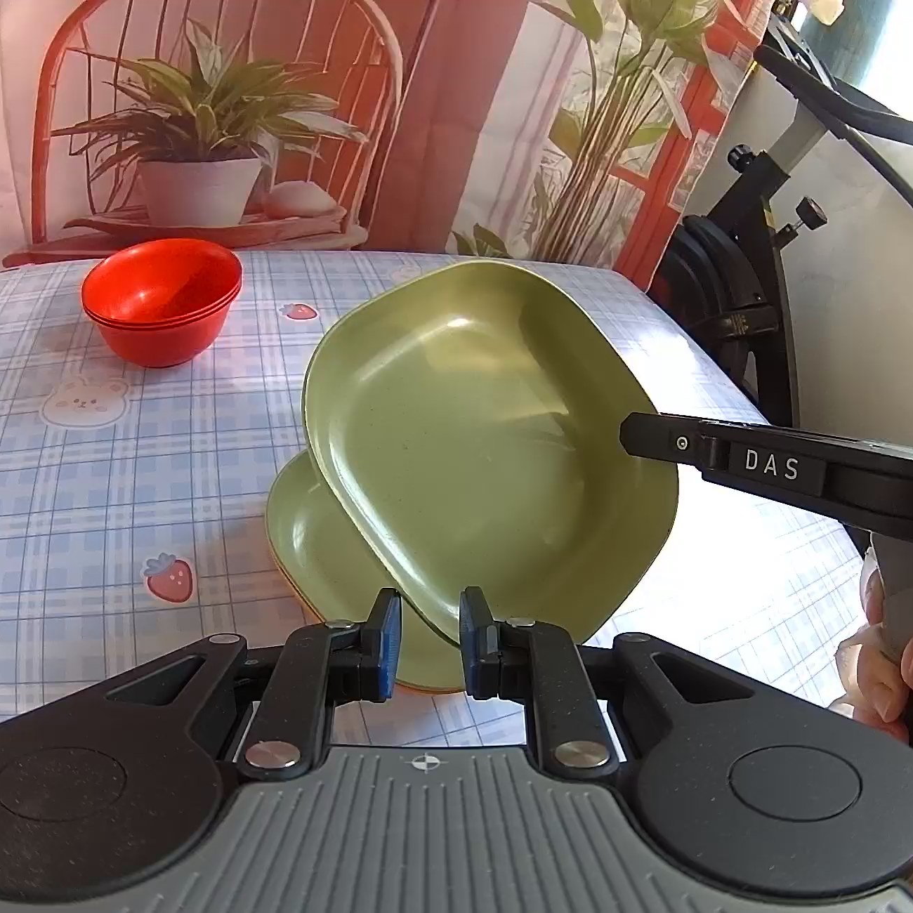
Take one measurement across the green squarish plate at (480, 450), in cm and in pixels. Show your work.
Physical span ≈ 15.2 cm
Edge pixels: (383, 293), (610, 616)
Span in pixels = √((610 − 383)² + (616 − 293)²) = 395 px
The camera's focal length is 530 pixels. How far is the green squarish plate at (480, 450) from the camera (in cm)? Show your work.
Distance = focal length × physical span / span in pixels = 530 × 15.2 / 395 = 20.4 cm
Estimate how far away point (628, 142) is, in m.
0.603
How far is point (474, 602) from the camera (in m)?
0.131
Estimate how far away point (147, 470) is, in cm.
28.6
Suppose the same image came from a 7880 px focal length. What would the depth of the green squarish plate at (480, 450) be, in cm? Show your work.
Distance = focal length × physical span / span in pixels = 7880 × 15.2 / 395 = 303.2 cm
